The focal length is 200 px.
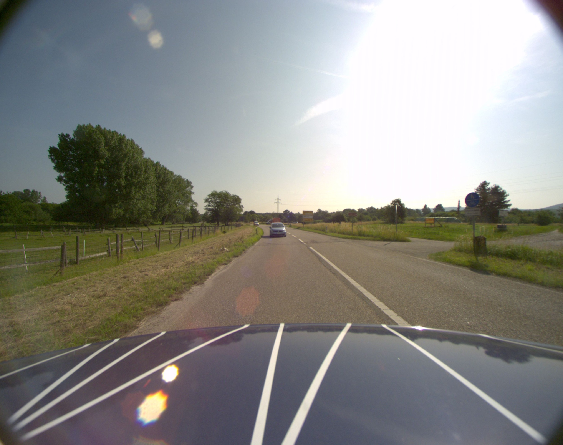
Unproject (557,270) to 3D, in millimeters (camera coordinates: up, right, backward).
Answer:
(-1225, 7355, -5287)

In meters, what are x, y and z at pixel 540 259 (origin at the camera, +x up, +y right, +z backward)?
(-1.03, 7.66, -5.86)

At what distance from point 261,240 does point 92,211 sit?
8240cm

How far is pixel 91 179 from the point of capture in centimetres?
6260

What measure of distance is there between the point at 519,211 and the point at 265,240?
8194 centimetres

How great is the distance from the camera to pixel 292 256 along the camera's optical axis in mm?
9576

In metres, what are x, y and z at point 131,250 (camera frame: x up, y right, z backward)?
(-2.31, -13.59, -17.76)

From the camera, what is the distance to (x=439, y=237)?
14707 mm

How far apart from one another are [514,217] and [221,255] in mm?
87668

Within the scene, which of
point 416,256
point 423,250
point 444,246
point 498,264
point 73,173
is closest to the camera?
point 498,264

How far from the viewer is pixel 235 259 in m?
9.01

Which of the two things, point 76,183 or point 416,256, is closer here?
point 416,256

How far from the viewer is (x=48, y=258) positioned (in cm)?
1438

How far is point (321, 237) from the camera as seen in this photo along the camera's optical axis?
18623mm

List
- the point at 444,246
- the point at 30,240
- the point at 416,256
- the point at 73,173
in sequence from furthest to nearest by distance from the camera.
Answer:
the point at 73,173, the point at 30,240, the point at 444,246, the point at 416,256

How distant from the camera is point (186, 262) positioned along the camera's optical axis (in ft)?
26.7

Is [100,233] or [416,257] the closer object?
[416,257]

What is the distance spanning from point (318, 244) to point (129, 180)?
71905 mm

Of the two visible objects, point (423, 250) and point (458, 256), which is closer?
point (458, 256)

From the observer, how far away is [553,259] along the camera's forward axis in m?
5.75

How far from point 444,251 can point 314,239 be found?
9.37 metres

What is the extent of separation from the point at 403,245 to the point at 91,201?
77970 millimetres

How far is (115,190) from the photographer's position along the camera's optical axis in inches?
2385
